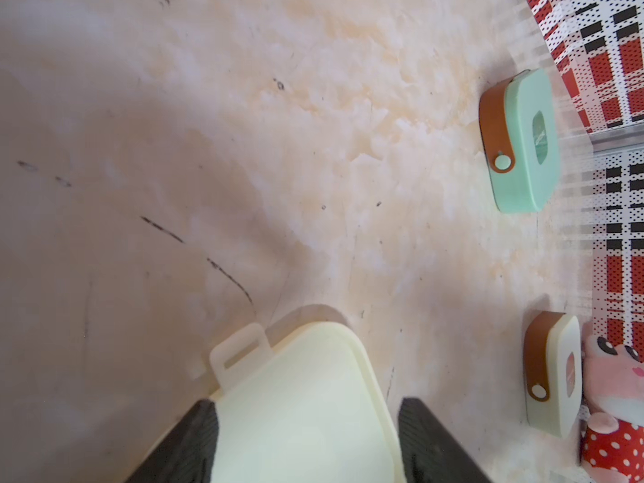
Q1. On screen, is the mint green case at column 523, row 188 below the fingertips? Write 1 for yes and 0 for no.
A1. 0.

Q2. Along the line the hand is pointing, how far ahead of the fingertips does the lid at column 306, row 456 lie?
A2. Around 1.5 cm forward.

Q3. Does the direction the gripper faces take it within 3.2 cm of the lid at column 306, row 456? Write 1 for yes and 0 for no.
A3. 0

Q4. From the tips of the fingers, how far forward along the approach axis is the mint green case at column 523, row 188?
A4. 17.9 cm more.

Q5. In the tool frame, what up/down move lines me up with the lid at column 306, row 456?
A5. It's 4.5 cm down in the gripper's frame.

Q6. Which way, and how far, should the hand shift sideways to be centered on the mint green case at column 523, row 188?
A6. It comes to 17.8 cm to the right.

